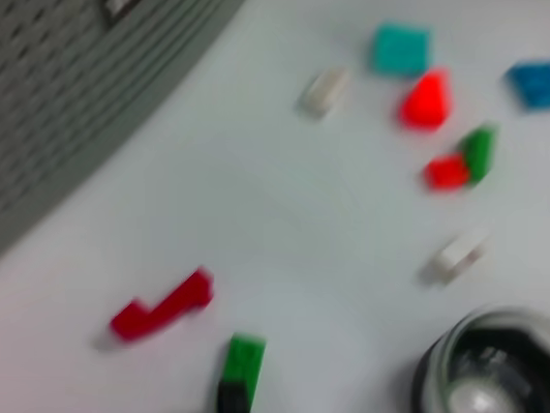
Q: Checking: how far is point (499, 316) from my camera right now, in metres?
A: roughly 0.276 m
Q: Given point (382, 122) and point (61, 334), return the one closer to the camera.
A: point (61, 334)
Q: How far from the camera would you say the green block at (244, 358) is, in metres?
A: roughly 0.283 m
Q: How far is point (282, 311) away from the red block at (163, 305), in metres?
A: roughly 0.059 m
